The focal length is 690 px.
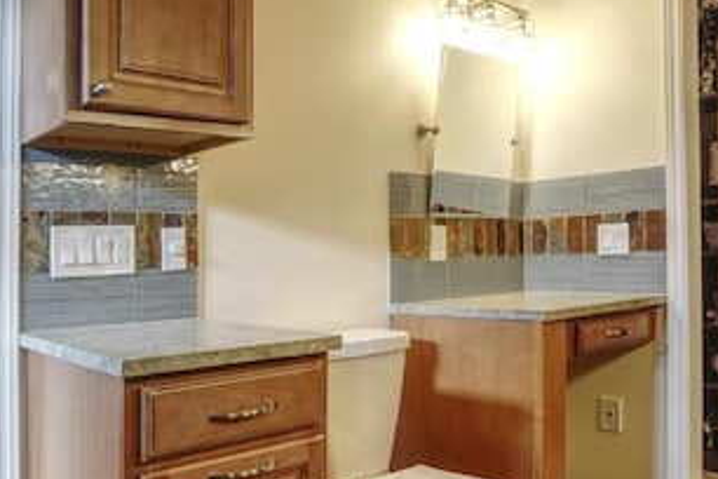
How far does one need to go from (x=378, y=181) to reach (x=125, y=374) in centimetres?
143

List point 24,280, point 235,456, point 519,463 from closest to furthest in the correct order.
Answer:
point 235,456 < point 24,280 < point 519,463

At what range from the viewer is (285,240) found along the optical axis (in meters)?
2.17

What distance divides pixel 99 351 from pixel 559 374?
4.59ft

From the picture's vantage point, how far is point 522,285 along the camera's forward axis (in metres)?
3.02

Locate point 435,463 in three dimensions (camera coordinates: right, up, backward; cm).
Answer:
(24, -74, -230)

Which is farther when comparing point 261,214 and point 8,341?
point 261,214

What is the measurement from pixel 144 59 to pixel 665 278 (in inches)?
80.0

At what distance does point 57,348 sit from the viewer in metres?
1.38

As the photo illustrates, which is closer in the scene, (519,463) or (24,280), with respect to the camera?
(24,280)

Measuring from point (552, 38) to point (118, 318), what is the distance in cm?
213

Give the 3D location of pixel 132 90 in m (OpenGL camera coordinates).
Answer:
(-0.48, 0.31, -1.42)

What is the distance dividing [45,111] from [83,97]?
13cm

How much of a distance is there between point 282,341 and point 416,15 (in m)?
1.60

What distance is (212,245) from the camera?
1979mm

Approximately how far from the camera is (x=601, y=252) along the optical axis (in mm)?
2830

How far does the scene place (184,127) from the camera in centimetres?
154

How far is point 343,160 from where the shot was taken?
235 centimetres

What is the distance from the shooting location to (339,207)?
233 cm

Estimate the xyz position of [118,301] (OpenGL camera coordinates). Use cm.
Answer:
(-63, -16, -174)

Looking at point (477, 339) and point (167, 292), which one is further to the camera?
point (477, 339)

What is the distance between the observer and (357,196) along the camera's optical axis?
2.39 meters

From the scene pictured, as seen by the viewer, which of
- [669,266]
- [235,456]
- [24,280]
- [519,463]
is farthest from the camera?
[669,266]
